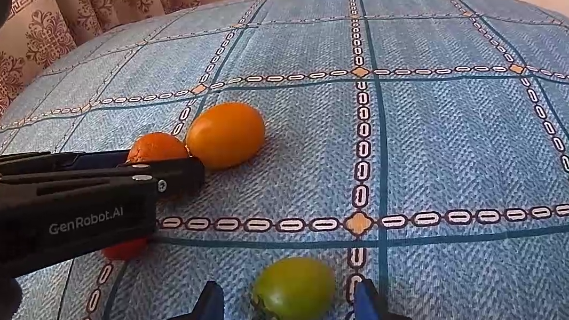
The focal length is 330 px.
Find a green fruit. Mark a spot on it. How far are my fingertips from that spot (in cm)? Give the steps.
Where the fingertips would meet: at (291, 294), depth: about 12.9 cm
Green fruit: at (293, 294), depth: about 10.8 cm
Ahead = object depth - fingertip depth = 10.8 - 12.9 = -2.1 cm
Right of the fingertips: about 0.0 cm
Down from the fingertips: about -0.6 cm
Distance = sqrt(ahead^2 + right^2 + down^2) = sqrt((-2.1)^2 + 0.0^2 + (-0.6)^2) = 2.2 cm
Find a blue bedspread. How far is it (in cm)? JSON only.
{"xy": [412, 164], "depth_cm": 16.1}
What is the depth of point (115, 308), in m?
0.137
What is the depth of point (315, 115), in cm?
19.8
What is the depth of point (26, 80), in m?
0.464
